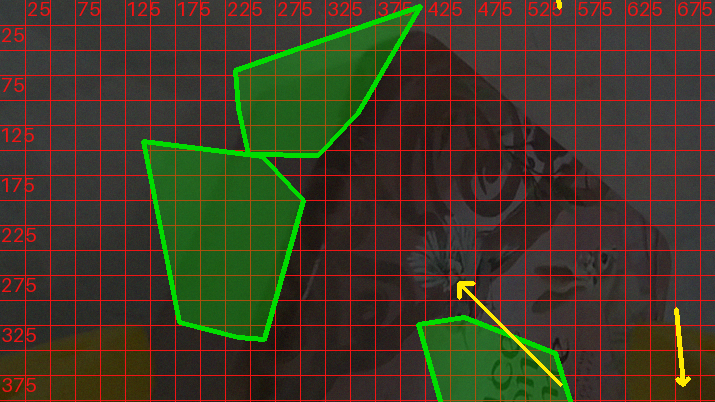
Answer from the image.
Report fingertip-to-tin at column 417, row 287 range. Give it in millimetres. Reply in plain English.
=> Around 43 mm, I'd say.
